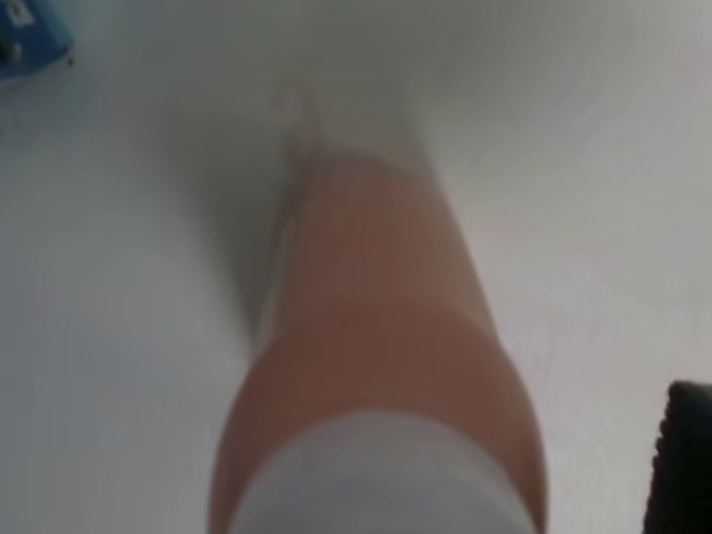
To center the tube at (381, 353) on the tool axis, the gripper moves 0.8 cm to the right and 2.0 cm up.
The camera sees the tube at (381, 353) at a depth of 10.4 cm.
